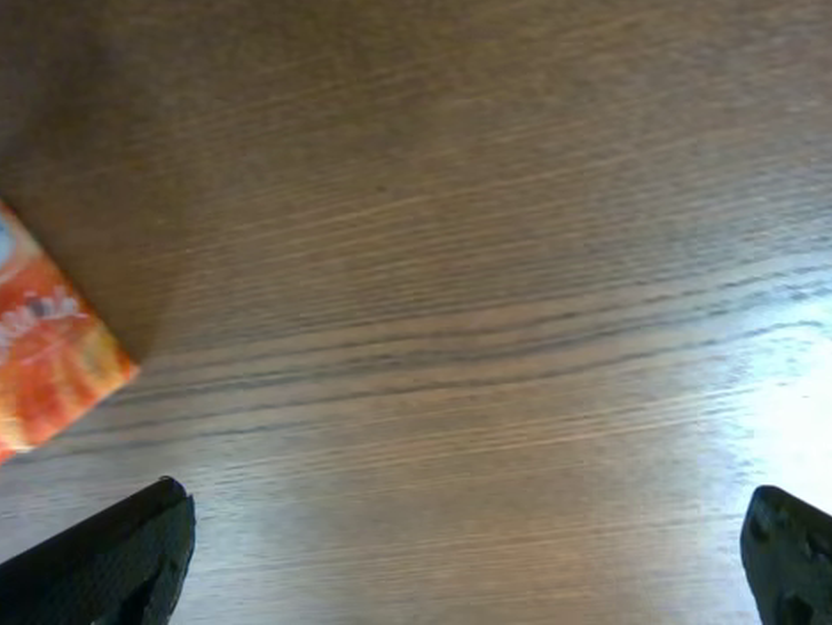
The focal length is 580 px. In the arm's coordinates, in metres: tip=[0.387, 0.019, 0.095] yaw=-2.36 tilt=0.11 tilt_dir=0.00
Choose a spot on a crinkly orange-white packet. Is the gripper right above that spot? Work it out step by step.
Crinkly orange-white packet: pixel (15, 359)
Going straight down, the gripper lands at: (490, 302)
Gap right in the image: about -0.145 m
Gap up in the image: about -0.013 m
Image right, in the arm's axes = (cos(yaw), sin(yaw)) = (cos(-2.36), sin(-2.36)) = (-0.710, -0.704)
Image up, in the arm's axes = (-sin(yaw), cos(yaw)) = (0.704, -0.710)
Move = gap right * image right + gap up * image up = -0.145 * (-0.710, -0.704) + (-0.013) * (0.704, -0.710) = (0.094, 0.111) m
Goal = tip + move = (0.387, 0.019) + (0.094, 0.111) = (0.481, 0.130) m
Length of the move = sqrt(0.094^2 + 0.111^2) = 0.145 m
Lined up (within 0.02 m)? 0.145 >= 0.02, so no
